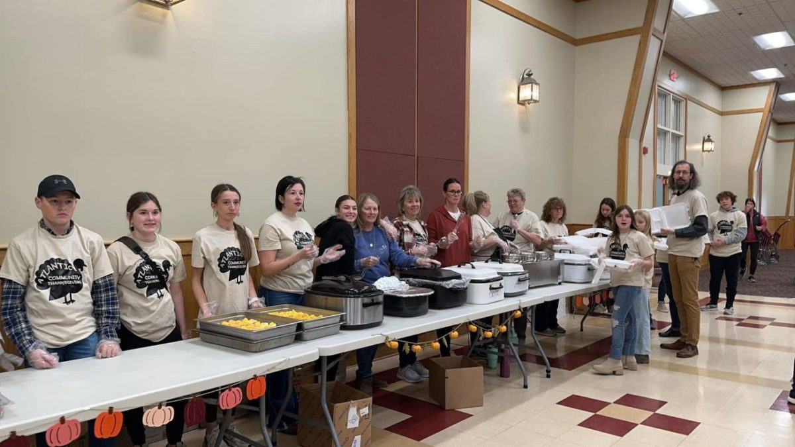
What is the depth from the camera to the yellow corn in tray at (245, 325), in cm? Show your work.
Opposite edges: (222, 320), (272, 328)
Real span across the view ~ 21.7 cm
Span in the image = sqrt((272 - 222)**2 + (328 - 320)**2) = 51 px
Focal length ~ 550 px
Distance from the camera = focal length * real span / span in the image = 550 * 21.7 / 51 = 234.0 cm
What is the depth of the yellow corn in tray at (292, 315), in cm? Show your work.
Opposite edges: (268, 313), (323, 317)
Real span across the view ~ 25.9 cm
Span in the image = sqrt((323 - 268)**2 + (317 - 313)**2) = 55 px
Distance from the camera = focal length * real span / span in the image = 550 * 25.9 / 55 = 259.0 cm
